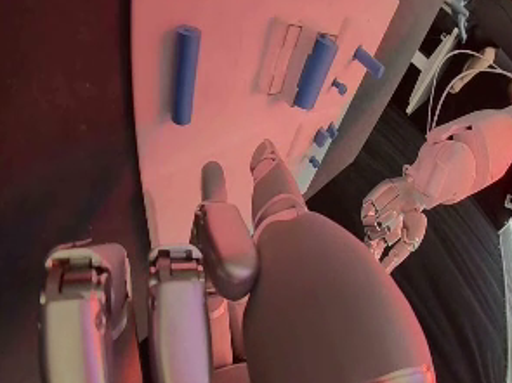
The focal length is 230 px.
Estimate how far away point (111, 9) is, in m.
0.08
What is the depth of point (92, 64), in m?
0.09
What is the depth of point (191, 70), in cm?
11.6
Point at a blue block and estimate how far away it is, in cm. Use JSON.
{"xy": [188, 38], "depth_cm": 10.3}
